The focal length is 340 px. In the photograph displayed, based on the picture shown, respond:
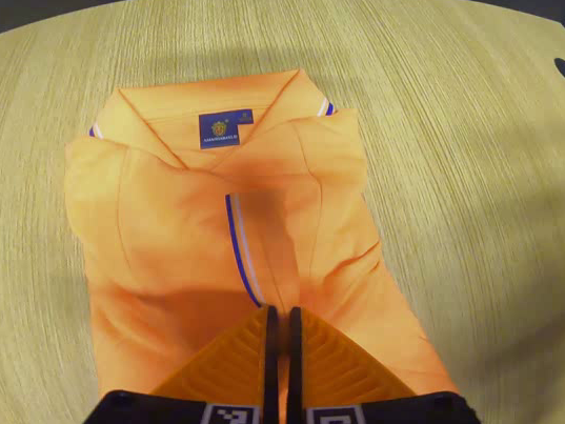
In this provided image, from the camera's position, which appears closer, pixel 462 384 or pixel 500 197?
pixel 462 384

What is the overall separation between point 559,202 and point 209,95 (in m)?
0.321

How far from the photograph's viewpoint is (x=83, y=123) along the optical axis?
0.767 feet

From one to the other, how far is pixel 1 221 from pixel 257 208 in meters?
0.210

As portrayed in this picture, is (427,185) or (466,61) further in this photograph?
(466,61)

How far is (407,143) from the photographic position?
0.784ft

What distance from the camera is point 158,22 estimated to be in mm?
271

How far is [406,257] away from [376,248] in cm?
2.4

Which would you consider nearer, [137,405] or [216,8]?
[137,405]

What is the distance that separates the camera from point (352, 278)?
19.8 centimetres

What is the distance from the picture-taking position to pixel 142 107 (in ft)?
0.750

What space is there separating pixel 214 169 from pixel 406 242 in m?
0.139

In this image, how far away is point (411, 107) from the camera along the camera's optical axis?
0.250 meters

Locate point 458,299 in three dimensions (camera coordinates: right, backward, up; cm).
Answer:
(11.9, -20.2, -7.1)

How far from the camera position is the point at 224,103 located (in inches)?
9.27

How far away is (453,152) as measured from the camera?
239mm

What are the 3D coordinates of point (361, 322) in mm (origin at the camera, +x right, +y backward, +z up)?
(47, -191, -77)

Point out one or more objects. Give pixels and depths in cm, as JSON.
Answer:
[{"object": "wooden table", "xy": [505, 209], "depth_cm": 22.5}, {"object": "orange shirt", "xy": [198, 242], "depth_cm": 19.3}]
